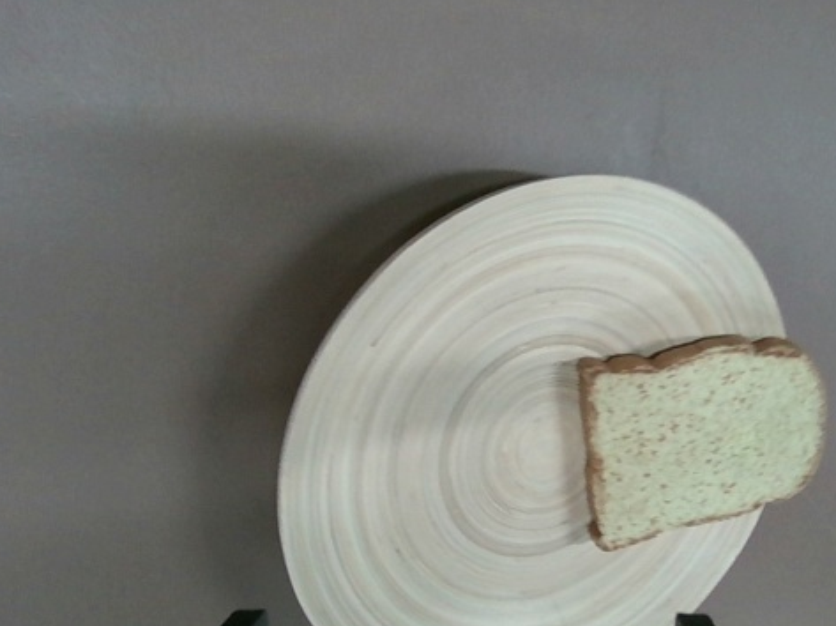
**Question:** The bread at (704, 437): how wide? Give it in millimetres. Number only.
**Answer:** 148

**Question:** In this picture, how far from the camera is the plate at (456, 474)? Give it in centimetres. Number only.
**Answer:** 36.9

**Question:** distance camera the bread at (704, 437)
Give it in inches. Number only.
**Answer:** 15.7

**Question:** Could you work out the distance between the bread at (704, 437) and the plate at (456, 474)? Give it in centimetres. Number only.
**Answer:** 14.6

